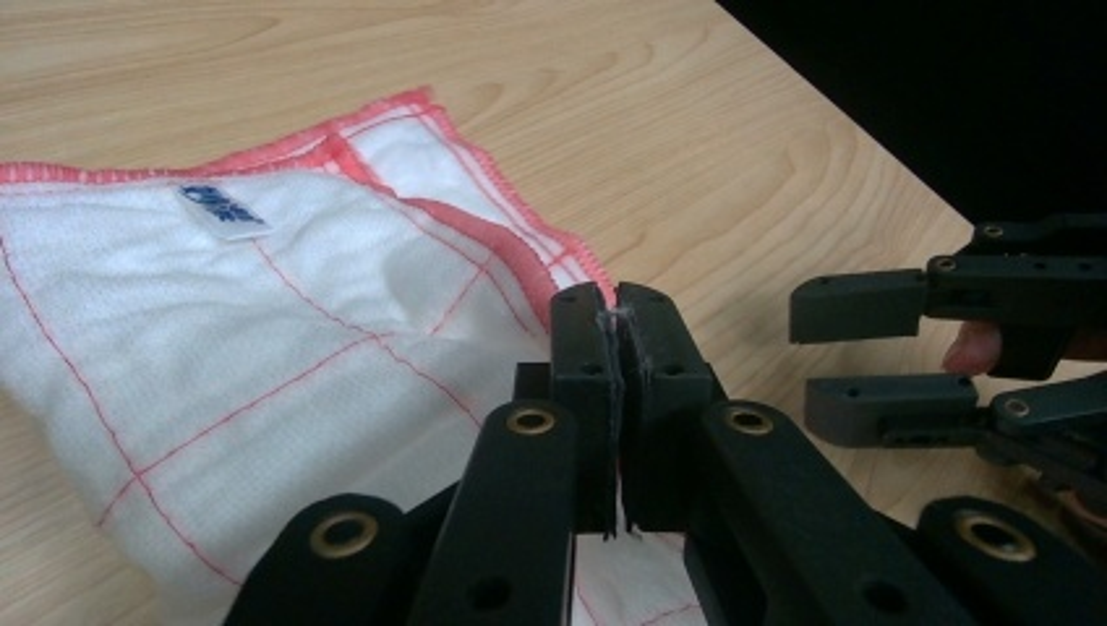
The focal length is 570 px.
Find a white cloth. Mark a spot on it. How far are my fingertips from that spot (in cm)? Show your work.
Where the fingertips would meet: pixel (601, 351), depth: about 11.4 cm
White cloth: pixel (265, 342), depth: about 13.3 cm
Forward = object depth - fingertip depth = 13.3 - 11.4 = 1.9 cm
Right of the fingertips: about -7.8 cm
Down from the fingertips: about 0.0 cm
Total distance = sqrt(forward^2 + right^2 + down^2) = sqrt(1.9^2 + (-7.8)^2 + 0.0^2) = 8.0 cm
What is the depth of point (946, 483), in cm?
21.6
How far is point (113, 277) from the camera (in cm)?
13.5
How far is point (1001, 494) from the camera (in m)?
0.224
